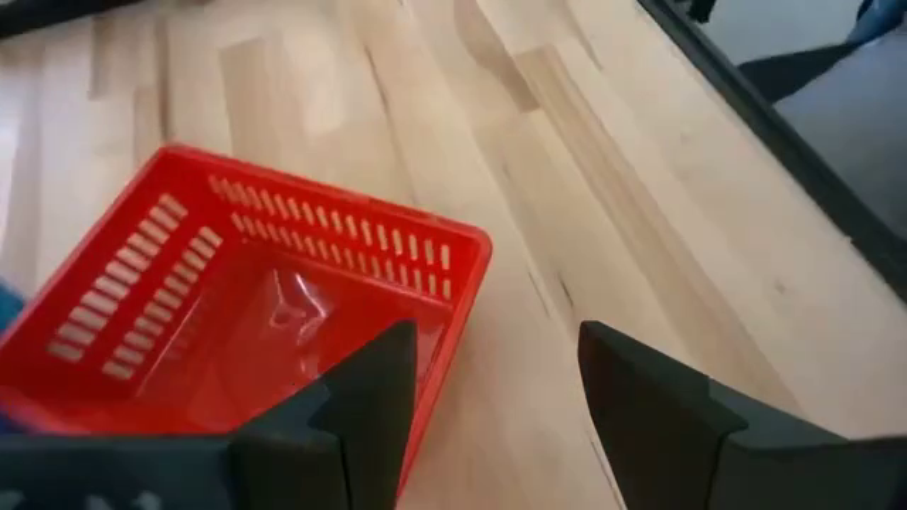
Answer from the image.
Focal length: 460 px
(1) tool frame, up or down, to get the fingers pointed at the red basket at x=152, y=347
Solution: down
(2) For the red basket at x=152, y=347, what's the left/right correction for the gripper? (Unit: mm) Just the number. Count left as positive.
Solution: 147
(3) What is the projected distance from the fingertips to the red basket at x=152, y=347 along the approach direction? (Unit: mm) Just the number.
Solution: 80
